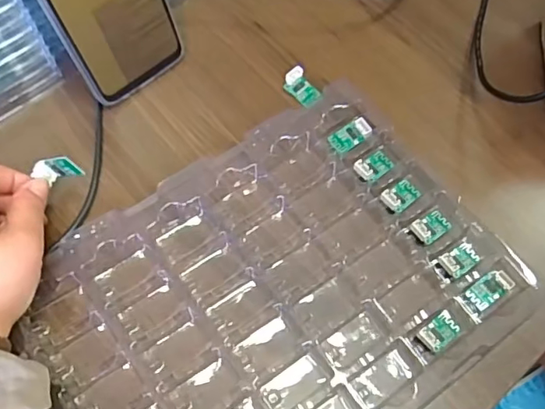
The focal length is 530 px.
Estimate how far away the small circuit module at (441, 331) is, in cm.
33.2
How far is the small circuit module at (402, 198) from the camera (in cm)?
36.1
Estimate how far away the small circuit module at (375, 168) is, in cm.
36.8
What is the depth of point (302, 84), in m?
0.391
